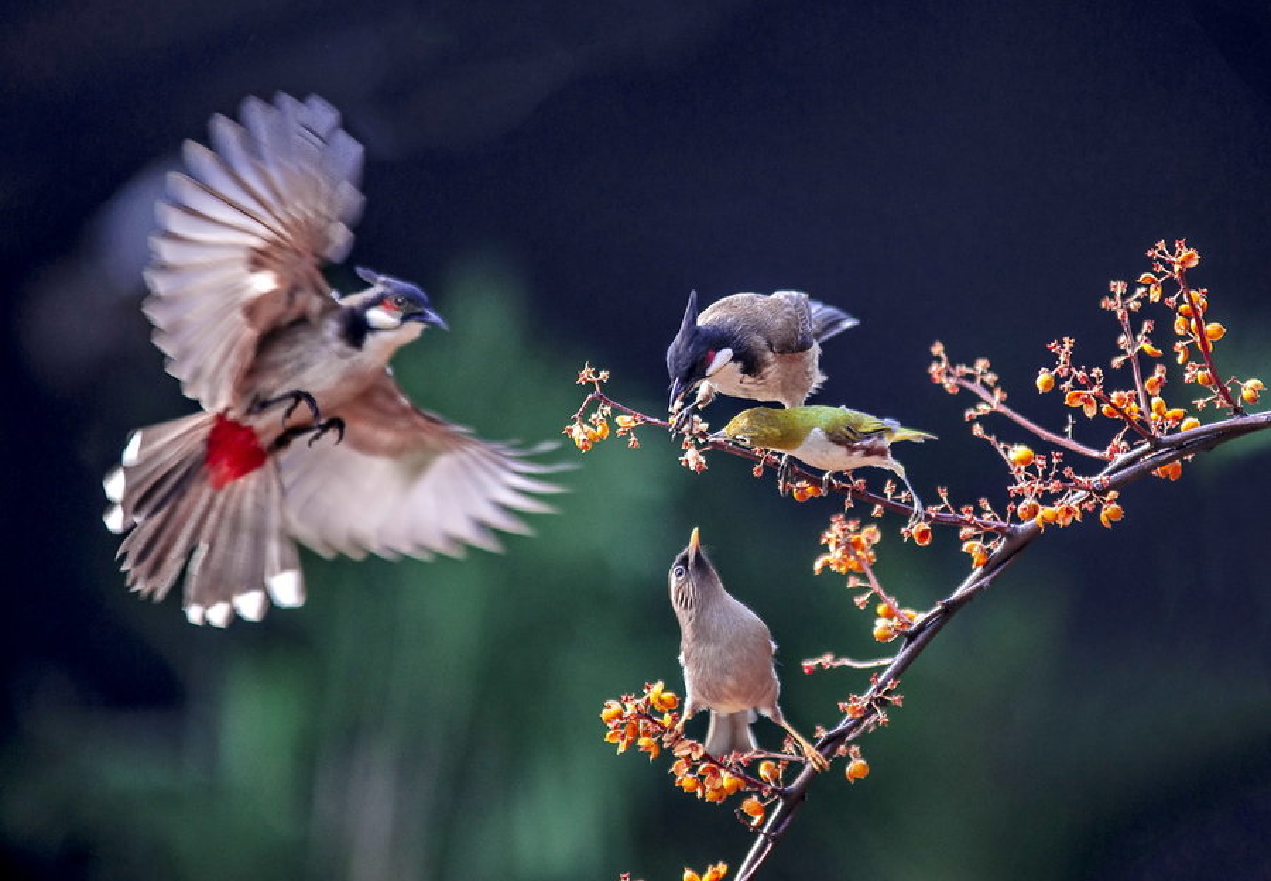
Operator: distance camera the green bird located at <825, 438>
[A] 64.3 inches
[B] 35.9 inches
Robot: [B] 35.9 inches
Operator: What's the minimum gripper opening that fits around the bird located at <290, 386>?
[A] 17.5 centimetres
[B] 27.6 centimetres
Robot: [B] 27.6 centimetres
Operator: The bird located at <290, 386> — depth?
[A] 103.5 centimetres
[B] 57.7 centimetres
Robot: [A] 103.5 centimetres
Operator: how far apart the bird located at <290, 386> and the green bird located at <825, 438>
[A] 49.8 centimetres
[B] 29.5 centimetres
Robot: [B] 29.5 centimetres
